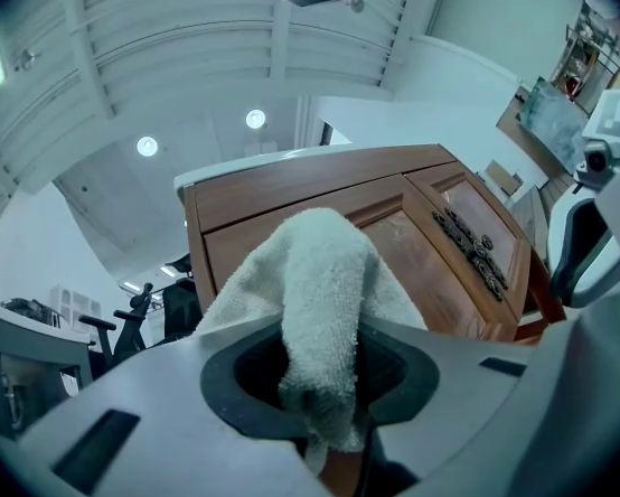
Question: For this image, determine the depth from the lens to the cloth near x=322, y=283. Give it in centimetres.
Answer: Approx. 8.5 centimetres

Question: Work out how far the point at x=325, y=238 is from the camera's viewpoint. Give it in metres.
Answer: Approx. 0.097 metres

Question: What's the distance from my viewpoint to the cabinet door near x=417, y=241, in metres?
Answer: Approx. 0.180 metres

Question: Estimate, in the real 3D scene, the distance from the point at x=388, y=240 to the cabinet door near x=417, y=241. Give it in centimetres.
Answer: Approx. 4.2 centimetres

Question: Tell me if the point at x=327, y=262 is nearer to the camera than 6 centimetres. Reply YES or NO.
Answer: NO

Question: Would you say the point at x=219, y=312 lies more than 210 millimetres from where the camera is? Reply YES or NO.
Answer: NO

